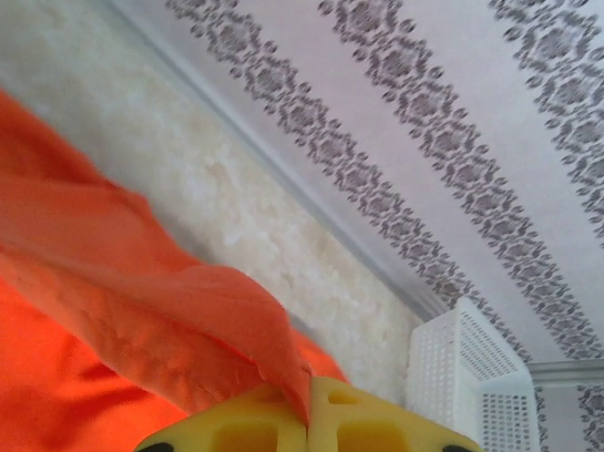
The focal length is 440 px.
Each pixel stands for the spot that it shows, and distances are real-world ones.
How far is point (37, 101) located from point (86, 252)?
0.473 feet

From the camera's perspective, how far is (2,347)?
0.292 metres

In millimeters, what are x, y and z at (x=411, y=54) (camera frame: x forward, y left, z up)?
(450, -112, 175)

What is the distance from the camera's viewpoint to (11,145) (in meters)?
0.337

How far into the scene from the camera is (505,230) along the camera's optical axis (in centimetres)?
62.0

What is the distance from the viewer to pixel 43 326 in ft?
1.026

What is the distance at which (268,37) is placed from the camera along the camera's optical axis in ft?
1.537

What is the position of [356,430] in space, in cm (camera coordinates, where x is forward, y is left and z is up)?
(7.0, -0.9, -3.4)

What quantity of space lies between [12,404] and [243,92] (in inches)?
15.42

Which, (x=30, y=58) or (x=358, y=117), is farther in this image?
(x=358, y=117)

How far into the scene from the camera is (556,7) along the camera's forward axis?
15.20 inches

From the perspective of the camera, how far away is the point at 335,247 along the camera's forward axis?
2.107ft

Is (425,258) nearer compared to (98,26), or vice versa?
(98,26)

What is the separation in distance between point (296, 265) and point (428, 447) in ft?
1.661

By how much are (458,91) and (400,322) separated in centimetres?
40.1

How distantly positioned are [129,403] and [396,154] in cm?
40.7

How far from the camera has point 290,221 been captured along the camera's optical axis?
0.582 m

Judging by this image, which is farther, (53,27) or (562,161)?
(562,161)

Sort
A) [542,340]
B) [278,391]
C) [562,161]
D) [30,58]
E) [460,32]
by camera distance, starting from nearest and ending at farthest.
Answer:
1. [278,391]
2. [30,58]
3. [460,32]
4. [562,161]
5. [542,340]

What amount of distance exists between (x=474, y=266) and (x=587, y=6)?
0.409 m

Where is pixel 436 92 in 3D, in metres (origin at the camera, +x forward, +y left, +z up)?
(0.476, -0.146, 0.145)

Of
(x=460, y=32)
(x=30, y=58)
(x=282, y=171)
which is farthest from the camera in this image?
(x=282, y=171)

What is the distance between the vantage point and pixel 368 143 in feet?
1.809
